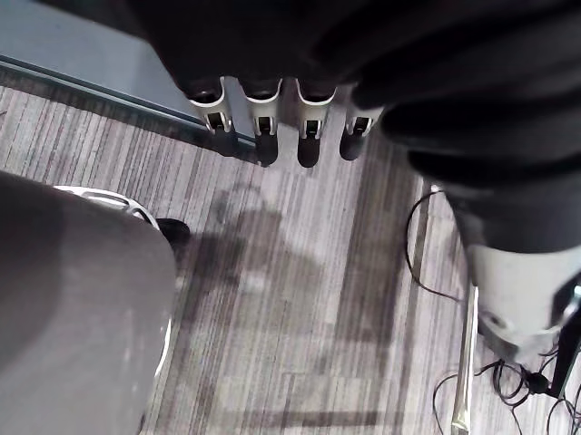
(1) Range to the spot at 197,312 in m? Digits only.
Solution: 0.578
(2) Which is nearer in depth, the spot at 476,394 or the spot at 546,335?
Solution: spot at 546,335
(3) the depth at the spot at 368,159 in m? Digits only.
Solution: 0.725
(4) Which is closest to the camera between the spot at 530,292 and the spot at 205,33?
Solution: spot at 205,33
(5) The spot at 507,418 is less than 2 m from camera, true? Return a boolean.
Solution: true
(6) How far do you reckon the spot at 197,312 is from the spot at 205,33 in m? Digits only.
Solution: 0.592
(7) how far is it the spot at 507,418 to the spot at 476,394
Answer in m. Digits only.
Solution: 0.161
